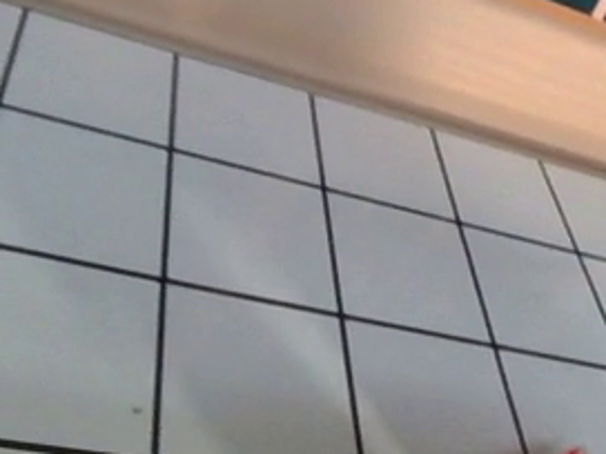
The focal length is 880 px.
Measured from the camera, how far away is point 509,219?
0.620 meters

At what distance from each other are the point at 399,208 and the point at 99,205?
0.656 ft

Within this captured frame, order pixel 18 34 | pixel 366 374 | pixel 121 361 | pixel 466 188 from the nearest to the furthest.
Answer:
pixel 121 361
pixel 366 374
pixel 18 34
pixel 466 188

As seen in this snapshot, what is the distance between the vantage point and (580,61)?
0.673m

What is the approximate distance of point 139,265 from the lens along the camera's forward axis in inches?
17.97

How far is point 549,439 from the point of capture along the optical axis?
491 millimetres

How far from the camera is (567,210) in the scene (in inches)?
25.91

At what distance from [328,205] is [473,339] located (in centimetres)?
11.8

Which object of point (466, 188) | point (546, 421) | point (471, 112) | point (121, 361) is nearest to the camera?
point (121, 361)

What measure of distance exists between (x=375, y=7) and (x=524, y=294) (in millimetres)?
227

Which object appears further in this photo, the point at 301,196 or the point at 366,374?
the point at 301,196

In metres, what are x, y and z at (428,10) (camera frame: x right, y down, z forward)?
(0.092, -0.159, 0.629)

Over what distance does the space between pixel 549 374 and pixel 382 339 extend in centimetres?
11.1

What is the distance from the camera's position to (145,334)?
1.413 feet

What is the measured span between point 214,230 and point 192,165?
0.050 m

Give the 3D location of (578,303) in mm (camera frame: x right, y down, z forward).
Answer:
(183, 50, 586)

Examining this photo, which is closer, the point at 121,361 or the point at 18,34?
the point at 121,361

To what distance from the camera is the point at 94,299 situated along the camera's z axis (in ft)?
1.418

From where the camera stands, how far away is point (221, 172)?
53.1cm

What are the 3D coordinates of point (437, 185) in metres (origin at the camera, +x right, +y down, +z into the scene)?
(0.094, -0.029, 0.612)

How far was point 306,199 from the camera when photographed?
545 millimetres

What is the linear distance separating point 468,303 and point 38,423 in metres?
0.266

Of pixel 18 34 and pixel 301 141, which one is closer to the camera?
pixel 18 34
